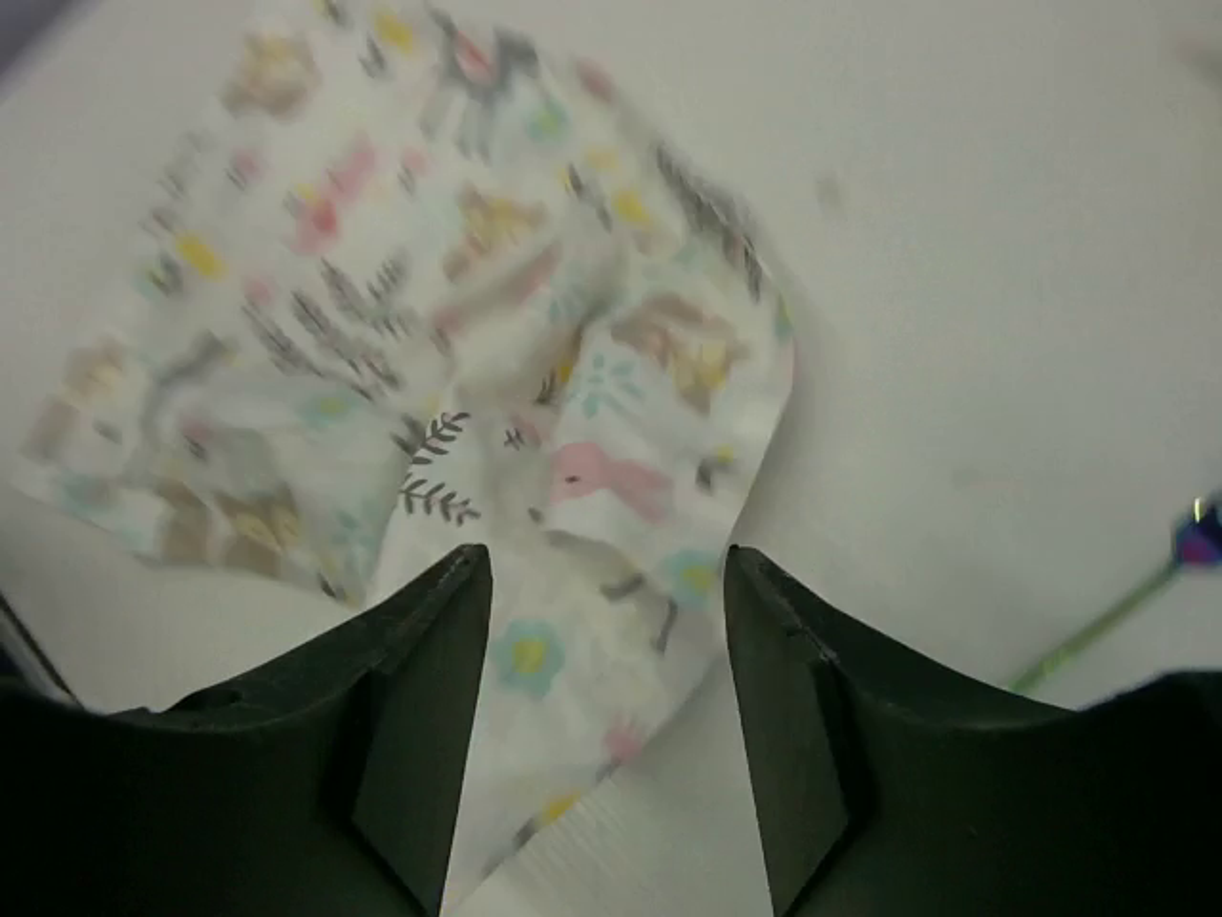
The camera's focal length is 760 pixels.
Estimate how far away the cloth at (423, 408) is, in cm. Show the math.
Physical span ≈ 27.5 cm
Edge pixels: (263, 575), (673, 151)
Apparent span = √((673 − 263)² + (575 − 151)²) = 590 px
Depth = focal length × physical span / apparent span = 760 × 27.5 / 590 = 35.4 cm
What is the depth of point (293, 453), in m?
0.35
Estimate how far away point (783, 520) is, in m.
0.31
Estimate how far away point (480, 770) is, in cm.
29.4
